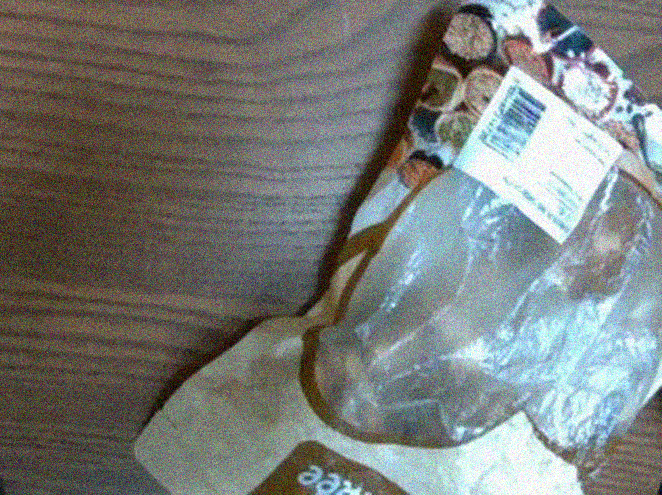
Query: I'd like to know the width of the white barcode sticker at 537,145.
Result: I'd put it at 4.5cm.
